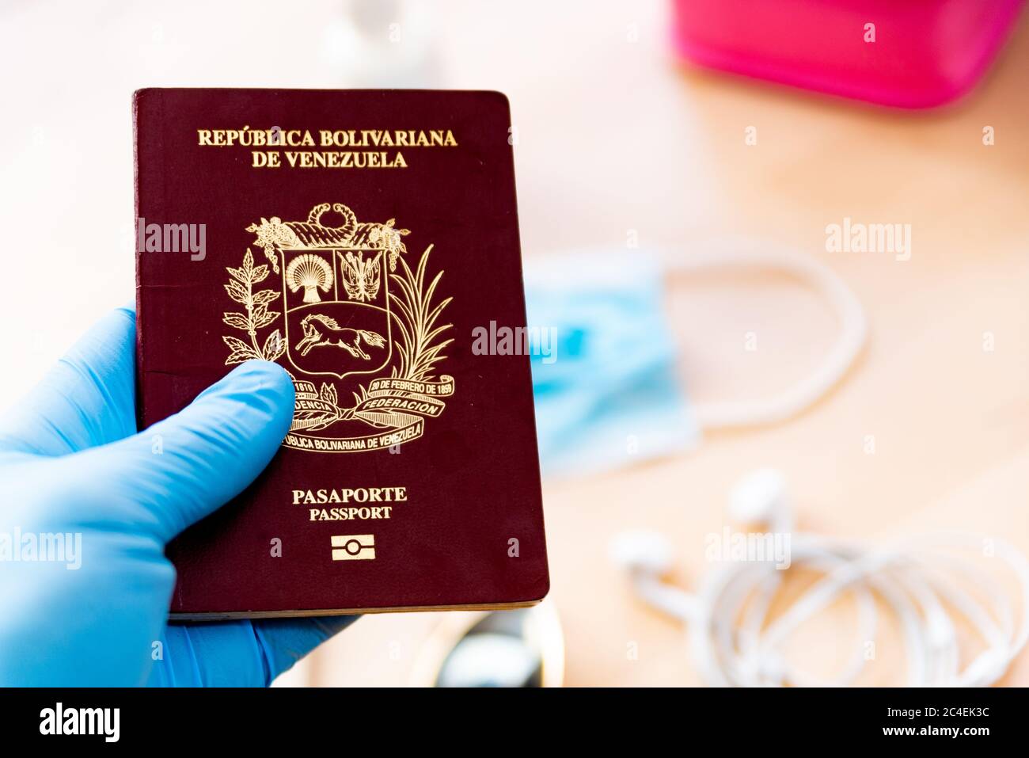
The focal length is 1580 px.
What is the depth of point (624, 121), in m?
0.568
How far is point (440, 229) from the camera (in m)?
0.414
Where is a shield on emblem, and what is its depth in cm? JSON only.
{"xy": [336, 310], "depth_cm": 40.7}
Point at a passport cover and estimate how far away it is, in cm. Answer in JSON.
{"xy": [355, 344], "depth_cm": 40.8}
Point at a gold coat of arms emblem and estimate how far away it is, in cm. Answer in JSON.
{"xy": [343, 329], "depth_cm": 40.8}
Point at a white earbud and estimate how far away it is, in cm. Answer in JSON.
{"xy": [761, 500], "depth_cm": 49.3}
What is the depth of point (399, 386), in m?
0.407
